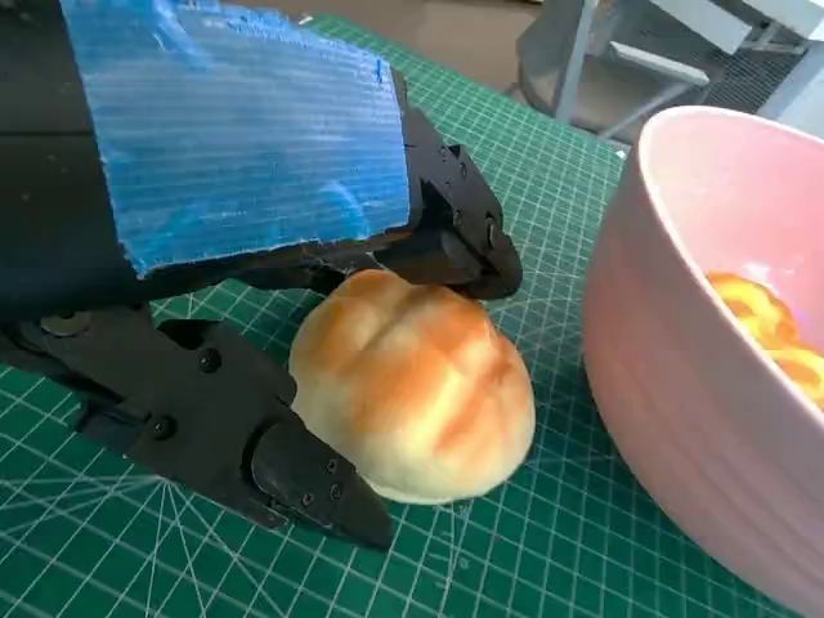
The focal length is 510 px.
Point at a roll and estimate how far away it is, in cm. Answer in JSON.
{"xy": [412, 386], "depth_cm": 13.6}
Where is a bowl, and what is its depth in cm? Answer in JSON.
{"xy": [683, 374], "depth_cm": 12.1}
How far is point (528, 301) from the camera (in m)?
0.24
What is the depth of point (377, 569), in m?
0.15
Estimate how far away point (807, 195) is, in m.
0.22
